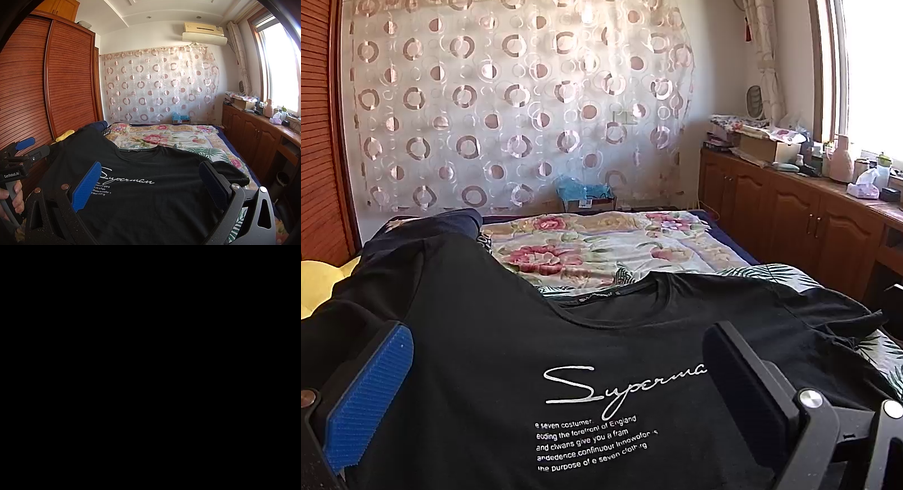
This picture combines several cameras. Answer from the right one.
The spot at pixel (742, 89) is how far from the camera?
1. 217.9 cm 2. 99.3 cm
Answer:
1. 217.9 cm
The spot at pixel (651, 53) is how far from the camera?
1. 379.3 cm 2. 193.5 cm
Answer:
2. 193.5 cm
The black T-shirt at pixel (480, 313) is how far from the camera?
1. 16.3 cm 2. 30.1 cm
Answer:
2. 30.1 cm
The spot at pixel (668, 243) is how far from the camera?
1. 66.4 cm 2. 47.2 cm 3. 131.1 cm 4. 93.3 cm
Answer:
3. 131.1 cm
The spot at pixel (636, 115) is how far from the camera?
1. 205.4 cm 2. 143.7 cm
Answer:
1. 205.4 cm
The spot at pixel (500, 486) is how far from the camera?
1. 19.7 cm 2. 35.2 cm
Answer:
1. 19.7 cm
